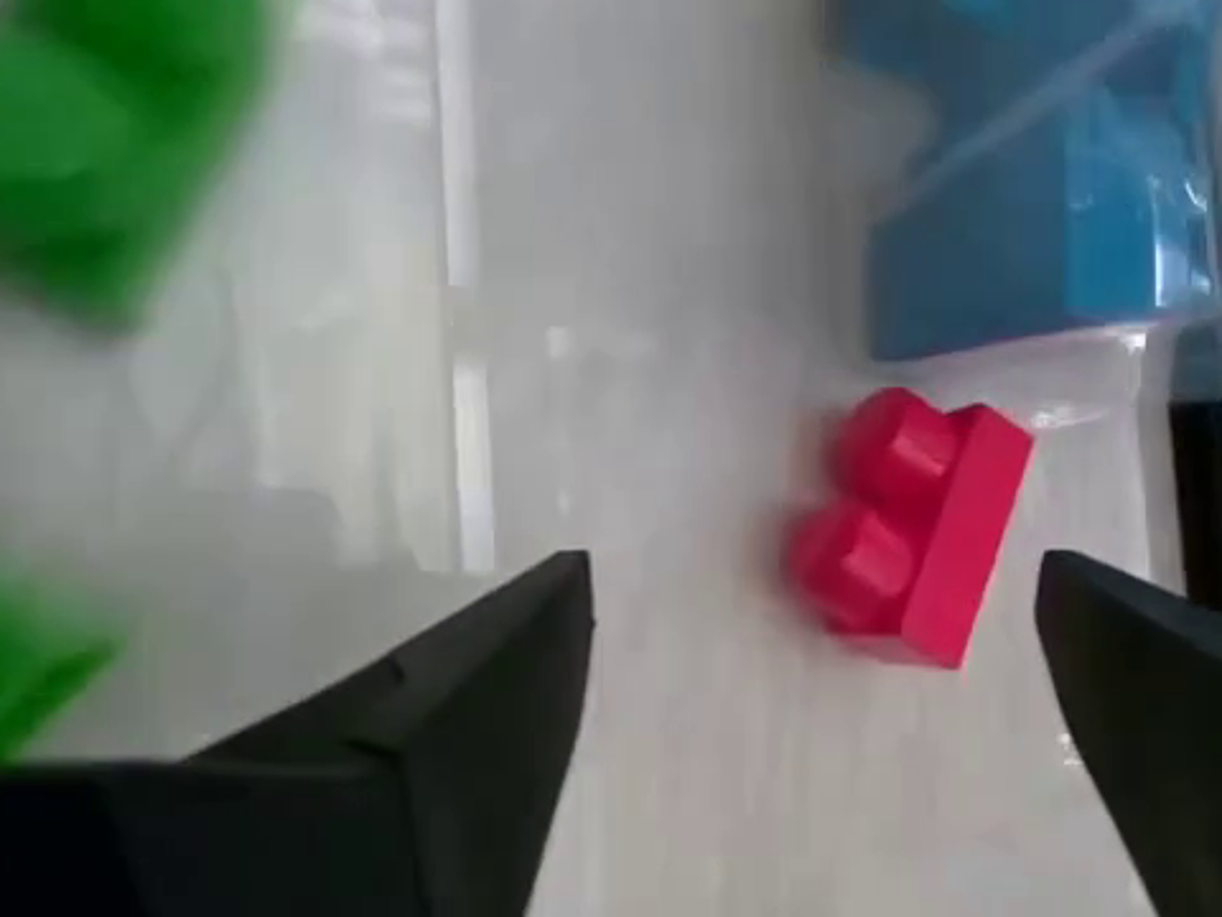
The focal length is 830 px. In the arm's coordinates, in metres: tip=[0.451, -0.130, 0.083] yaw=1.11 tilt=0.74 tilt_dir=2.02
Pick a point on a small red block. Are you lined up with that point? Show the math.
Small red block: at (905, 520)
Where the gripper would land if lowered straight down: (597, 610)
Offset right in the image ≈ 0.064 m
Offset up in the image ≈ 0.021 m
Image right, in the arm's axes = (cos(yaw), sin(yaw)) = (cos(1.11), sin(1.11)) = (0.445, 0.896)
Image up, in the arm's axes = (-sin(yaw), cos(yaw)) = (-0.896, 0.445)
Move = offset right · image right + offset up · image up = 0.064 · (0.445, 0.896) + 0.021 · (-0.896, 0.445) = (0.010, 0.067) m
Target = tip + move = (0.451, -0.130) + (0.010, 0.067) = (0.461, -0.063) m
Distance to move = √(0.010² + 0.067²) = 0.068 m
Lined up (within 0.02 m)? 0.068 ≥ 0.02, so no
